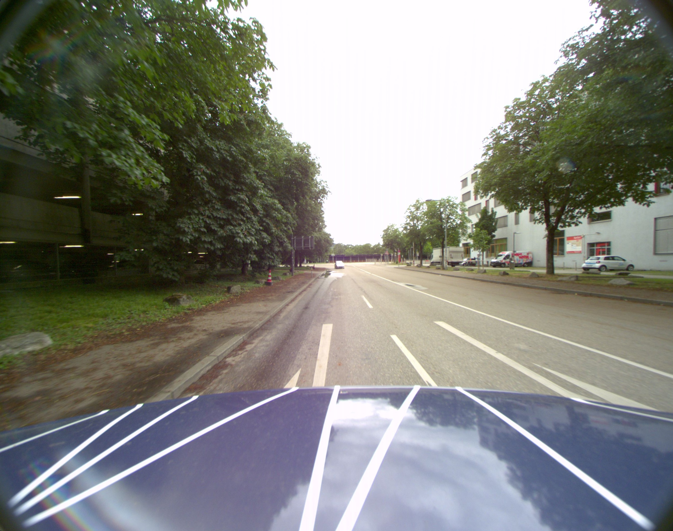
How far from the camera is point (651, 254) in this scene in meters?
22.3

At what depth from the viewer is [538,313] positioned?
7382 millimetres

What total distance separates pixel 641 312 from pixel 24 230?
21098mm

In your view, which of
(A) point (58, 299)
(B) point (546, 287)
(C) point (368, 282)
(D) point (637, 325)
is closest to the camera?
(D) point (637, 325)

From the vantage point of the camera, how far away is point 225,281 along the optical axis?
15.3m

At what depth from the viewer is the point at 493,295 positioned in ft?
36.4

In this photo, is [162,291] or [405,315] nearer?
[405,315]

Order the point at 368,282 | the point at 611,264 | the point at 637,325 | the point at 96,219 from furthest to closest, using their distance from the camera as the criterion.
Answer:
the point at 611,264, the point at 368,282, the point at 96,219, the point at 637,325

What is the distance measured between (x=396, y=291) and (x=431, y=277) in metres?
10.5

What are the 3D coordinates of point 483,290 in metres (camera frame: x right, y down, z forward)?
(7.97, 1.21, 12.95)

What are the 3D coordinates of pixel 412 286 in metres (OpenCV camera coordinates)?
(4.84, 1.21, 15.20)

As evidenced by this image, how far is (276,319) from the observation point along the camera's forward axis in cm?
707

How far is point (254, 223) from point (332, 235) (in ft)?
111

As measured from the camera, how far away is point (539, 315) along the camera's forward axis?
7.19m

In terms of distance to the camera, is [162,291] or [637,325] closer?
[637,325]

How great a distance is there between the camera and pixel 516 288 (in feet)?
43.5

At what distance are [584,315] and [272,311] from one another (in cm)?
952

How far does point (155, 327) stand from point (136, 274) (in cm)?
1106

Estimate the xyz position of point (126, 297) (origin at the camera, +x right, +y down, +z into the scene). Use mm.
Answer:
(-7089, 997, 7919)

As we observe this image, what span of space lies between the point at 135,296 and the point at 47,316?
9.70ft

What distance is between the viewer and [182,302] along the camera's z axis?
7.17 metres

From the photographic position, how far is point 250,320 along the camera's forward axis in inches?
258

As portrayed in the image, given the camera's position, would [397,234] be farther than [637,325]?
Yes
